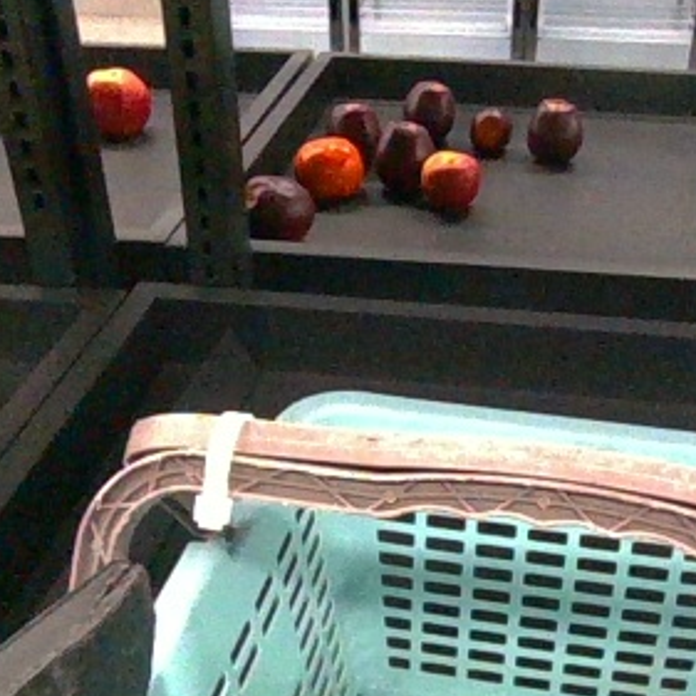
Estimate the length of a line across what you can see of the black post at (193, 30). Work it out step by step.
Physical span ≈ 4.8 cm
Opposite edges: (166, 33), (228, 27)
Span in pixels = √((228 − 166)² + (33 − 27)²) = 62 px
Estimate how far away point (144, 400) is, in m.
0.849
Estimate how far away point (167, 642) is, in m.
0.363
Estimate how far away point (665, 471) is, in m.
0.286
